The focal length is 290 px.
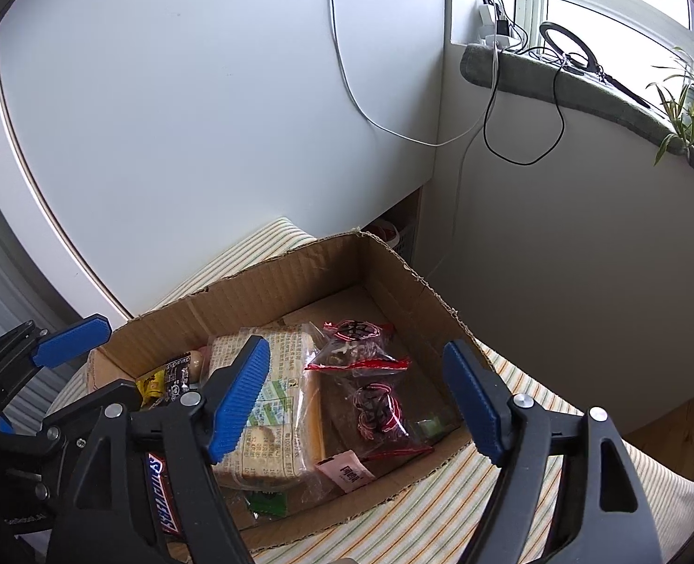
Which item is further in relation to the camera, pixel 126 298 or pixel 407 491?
pixel 126 298

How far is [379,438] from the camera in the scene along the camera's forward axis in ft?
0.49

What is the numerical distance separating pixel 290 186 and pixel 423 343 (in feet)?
0.83

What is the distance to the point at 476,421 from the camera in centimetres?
7.6

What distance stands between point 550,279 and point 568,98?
36.7 centimetres

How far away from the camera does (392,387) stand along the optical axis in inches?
6.46

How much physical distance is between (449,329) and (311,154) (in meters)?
0.28

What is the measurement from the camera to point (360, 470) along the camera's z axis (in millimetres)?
144

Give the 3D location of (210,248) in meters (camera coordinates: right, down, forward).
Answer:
(-0.158, -0.037, 0.304)

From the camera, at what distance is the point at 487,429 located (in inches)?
2.70

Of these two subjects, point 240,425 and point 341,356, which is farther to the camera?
point 341,356

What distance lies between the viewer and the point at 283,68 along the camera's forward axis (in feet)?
0.78

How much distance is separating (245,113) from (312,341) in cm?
23.1

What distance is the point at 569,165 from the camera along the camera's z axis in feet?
1.15

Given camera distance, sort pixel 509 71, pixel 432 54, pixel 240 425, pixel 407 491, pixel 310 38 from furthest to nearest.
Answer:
pixel 432 54, pixel 509 71, pixel 310 38, pixel 407 491, pixel 240 425

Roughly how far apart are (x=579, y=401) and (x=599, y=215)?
55.1 cm

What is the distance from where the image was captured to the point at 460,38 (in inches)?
14.59

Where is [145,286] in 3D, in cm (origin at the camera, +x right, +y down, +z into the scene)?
(-22.1, 0.8, 25.9)

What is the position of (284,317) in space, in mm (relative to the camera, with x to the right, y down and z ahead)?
(-54, 31, 244)

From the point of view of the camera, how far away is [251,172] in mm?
292

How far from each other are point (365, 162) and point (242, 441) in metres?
0.41

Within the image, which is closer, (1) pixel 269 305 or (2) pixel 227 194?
(1) pixel 269 305

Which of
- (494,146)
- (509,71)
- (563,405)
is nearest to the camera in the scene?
(563,405)
